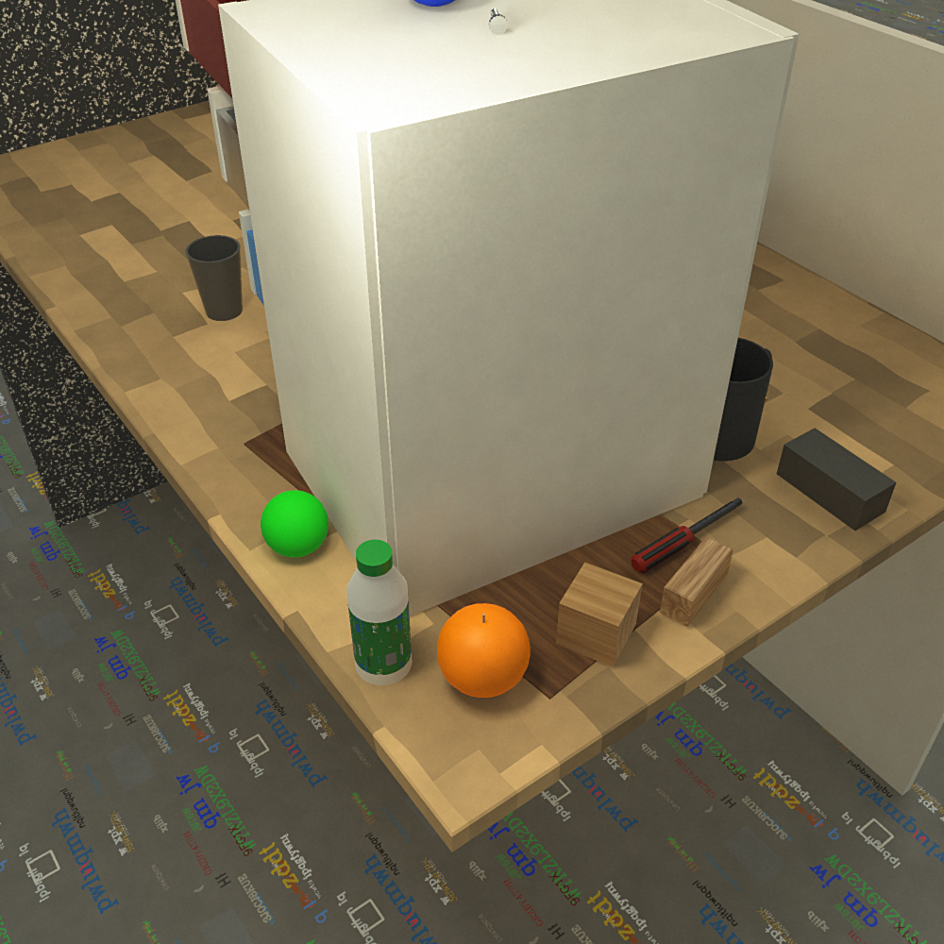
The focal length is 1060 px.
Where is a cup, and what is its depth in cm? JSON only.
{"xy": [217, 275], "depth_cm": 132.6}
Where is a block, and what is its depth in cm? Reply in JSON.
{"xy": [696, 581], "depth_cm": 98.6}
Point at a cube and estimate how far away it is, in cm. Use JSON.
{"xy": [598, 614], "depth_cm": 93.2}
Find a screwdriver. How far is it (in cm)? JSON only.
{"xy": [676, 540], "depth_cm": 105.2}
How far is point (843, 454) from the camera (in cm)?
111.8
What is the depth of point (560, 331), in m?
0.875
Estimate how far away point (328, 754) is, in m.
1.817
